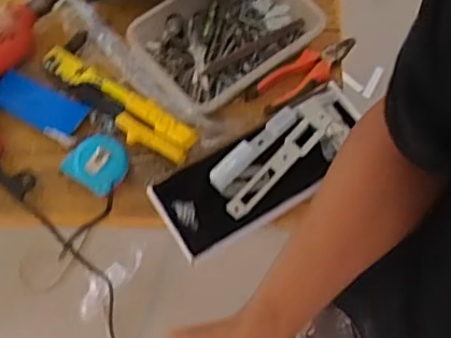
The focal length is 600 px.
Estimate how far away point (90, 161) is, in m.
0.731
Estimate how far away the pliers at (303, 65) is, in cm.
80.4
